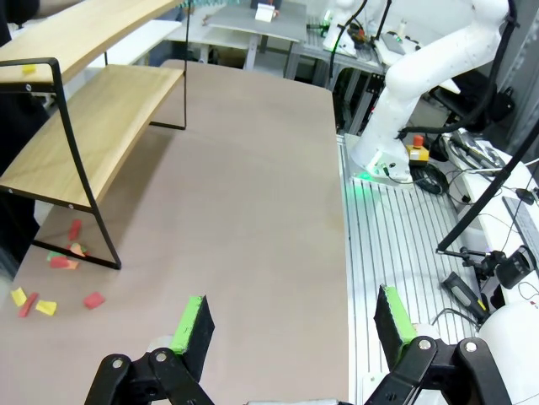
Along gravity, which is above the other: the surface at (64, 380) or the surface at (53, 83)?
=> The surface at (53, 83)
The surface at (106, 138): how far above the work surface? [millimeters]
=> 161 millimetres
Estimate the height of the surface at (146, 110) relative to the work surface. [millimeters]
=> 161 millimetres
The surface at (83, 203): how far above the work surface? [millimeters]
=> 161 millimetres
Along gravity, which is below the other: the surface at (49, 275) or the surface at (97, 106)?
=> The surface at (49, 275)
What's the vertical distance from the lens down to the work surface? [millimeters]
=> 460 millimetres
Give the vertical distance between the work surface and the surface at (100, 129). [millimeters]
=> 161 millimetres
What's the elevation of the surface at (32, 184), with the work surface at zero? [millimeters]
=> 160 millimetres
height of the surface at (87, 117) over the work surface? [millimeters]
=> 160 millimetres
